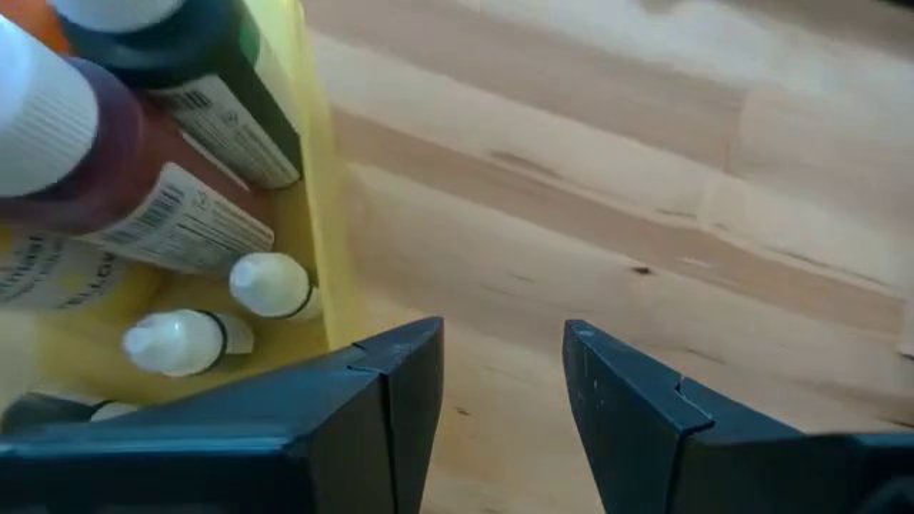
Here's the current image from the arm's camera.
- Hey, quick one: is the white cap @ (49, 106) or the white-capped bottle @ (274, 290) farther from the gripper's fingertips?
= white cap
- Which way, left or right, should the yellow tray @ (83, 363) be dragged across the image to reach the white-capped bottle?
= right
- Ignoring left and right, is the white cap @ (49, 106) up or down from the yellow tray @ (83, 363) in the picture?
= up
